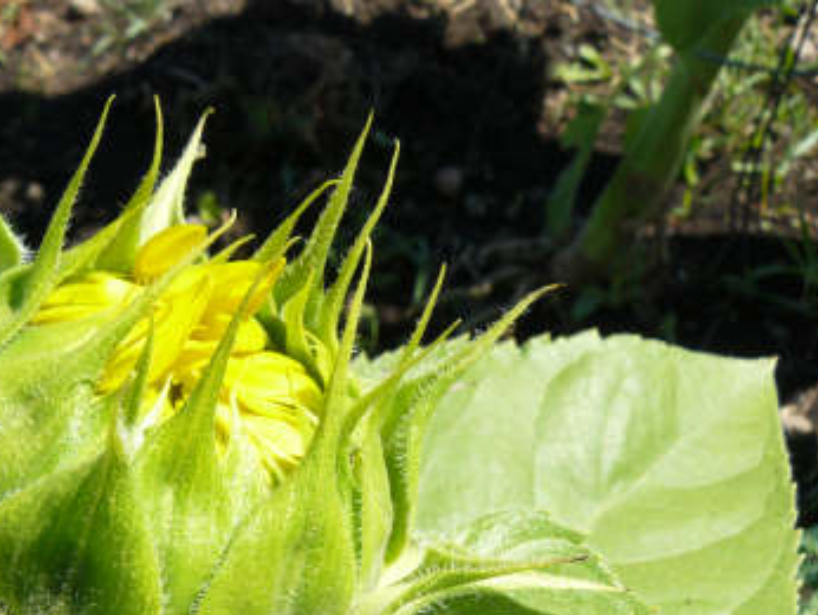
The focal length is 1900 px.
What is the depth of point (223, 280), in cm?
25.6
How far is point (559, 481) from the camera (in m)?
0.36
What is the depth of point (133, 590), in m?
0.25
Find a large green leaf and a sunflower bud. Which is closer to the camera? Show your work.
Large green leaf: at (637, 476), depth ~ 35.5 cm
Sunflower bud: at (150, 436), depth ~ 25.0 cm
Compare the depths: 25.0 < 35.5
Closer: sunflower bud
